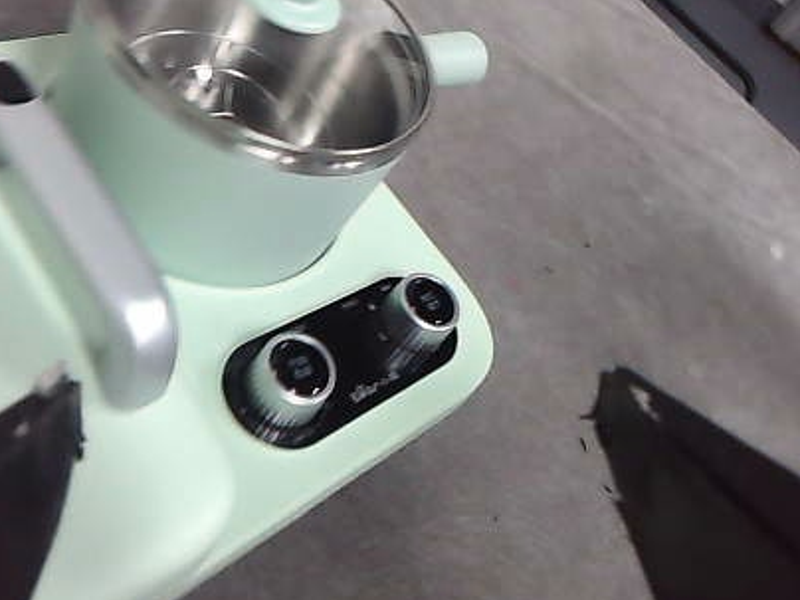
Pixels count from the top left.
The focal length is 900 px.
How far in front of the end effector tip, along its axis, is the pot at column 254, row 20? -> Estimated 11.2 inches.
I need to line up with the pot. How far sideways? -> My estimate is 1.5 inches to the left.
